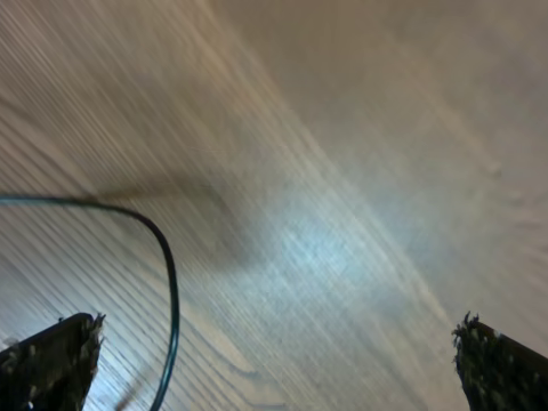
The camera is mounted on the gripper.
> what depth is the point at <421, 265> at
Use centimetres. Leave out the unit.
32.7
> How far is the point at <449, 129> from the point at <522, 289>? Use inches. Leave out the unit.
6.6
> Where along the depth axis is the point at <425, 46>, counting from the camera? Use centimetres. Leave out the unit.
32.4
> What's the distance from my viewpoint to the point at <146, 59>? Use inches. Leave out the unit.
11.5
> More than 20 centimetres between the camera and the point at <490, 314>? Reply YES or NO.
YES.
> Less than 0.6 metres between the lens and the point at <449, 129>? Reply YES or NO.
YES.
